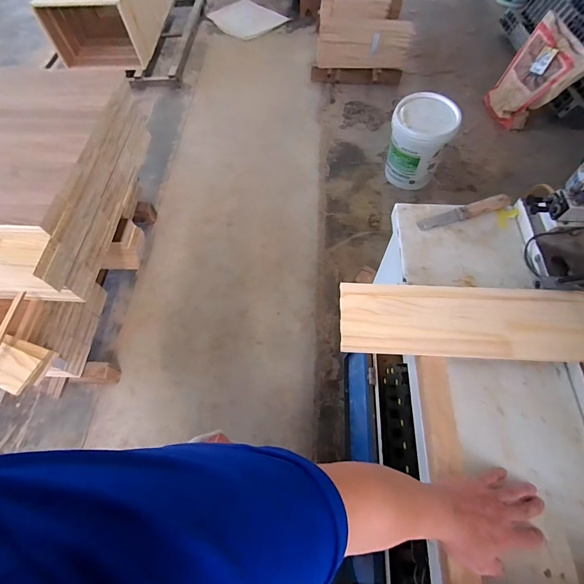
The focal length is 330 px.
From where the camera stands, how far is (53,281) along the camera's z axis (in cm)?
91.1

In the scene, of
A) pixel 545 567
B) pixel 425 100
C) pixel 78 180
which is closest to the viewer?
pixel 545 567

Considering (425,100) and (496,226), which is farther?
(425,100)

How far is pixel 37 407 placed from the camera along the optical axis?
131.5 cm

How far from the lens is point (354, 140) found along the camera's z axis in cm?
194.1

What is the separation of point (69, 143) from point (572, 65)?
7.504ft

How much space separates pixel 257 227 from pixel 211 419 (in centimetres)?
96.3

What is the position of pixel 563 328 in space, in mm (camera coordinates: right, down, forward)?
(446, 60, 537)

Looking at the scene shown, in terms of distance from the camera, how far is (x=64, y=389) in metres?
1.257

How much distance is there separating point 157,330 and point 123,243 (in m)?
0.413

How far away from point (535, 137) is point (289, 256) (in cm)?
172.9

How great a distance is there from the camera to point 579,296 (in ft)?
1.801

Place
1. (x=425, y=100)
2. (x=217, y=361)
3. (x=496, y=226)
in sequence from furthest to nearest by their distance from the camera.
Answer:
1. (x=425, y=100)
2. (x=217, y=361)
3. (x=496, y=226)

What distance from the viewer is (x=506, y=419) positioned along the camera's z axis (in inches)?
20.01

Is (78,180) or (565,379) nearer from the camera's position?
(565,379)

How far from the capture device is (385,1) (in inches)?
77.71

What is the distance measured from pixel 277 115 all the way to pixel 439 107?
3.290 feet

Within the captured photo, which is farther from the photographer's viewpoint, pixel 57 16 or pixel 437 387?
pixel 57 16

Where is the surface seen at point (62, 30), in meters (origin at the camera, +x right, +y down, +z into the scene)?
(-1.413, -1.609, 2.013)

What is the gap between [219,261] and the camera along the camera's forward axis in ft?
5.380

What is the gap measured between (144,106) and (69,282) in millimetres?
1670

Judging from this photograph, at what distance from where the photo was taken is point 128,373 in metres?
1.369

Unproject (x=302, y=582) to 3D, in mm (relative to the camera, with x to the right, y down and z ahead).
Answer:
(6, 165, 185)
